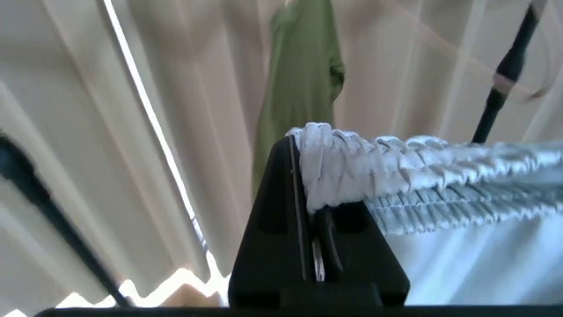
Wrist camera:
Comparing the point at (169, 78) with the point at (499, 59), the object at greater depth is the point at (499, 59).
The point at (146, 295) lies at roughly 92.3 centimetres from the camera.
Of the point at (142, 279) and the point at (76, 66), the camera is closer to the point at (76, 66).
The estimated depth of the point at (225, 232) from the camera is 81.5 centimetres.
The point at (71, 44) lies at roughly 45.6 centimetres from the camera.
